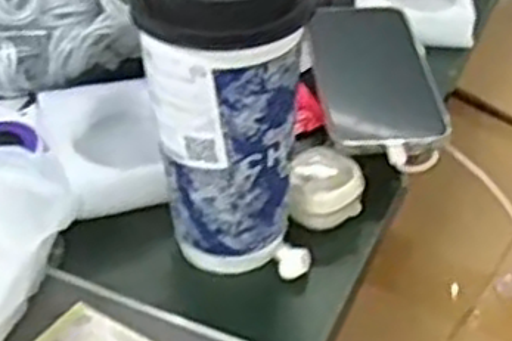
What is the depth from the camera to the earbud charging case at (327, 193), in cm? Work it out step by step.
Edges: (324, 145), (324, 230)
Physical span across the line of sight ~ 5.2 cm
Span in pixels = 230 - 145 = 85 px
Focal length ~ 910 px
Depth = focal length * physical span / span in pixels = 910 * 5.2 / 85 = 55.7 cm
